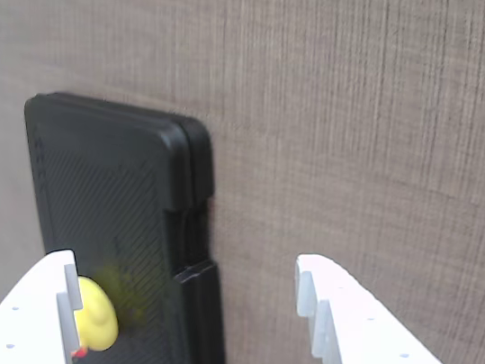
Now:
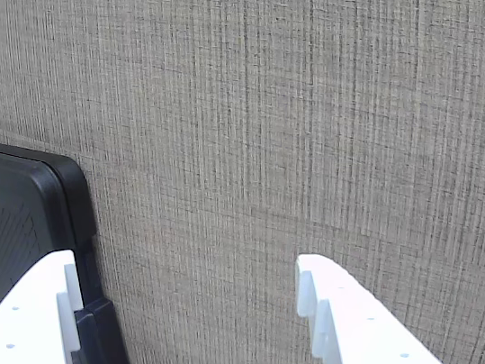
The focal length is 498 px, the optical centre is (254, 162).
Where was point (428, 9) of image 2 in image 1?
out of view
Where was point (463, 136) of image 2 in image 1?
out of view
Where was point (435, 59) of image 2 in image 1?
out of view
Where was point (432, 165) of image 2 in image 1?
out of view
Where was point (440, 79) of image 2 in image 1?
out of view
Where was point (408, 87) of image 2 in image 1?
out of view
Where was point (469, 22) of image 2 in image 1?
out of view
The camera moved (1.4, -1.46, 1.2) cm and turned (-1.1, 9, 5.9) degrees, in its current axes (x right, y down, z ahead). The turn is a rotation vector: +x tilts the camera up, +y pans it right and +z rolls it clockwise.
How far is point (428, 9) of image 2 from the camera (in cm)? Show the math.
Same point in image 1: out of view, so can't triangulate
Depth ≈ 9.7 cm
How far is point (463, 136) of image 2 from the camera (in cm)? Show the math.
Same point in image 1: out of view, so can't triangulate
Depth ≈ 10.2 cm
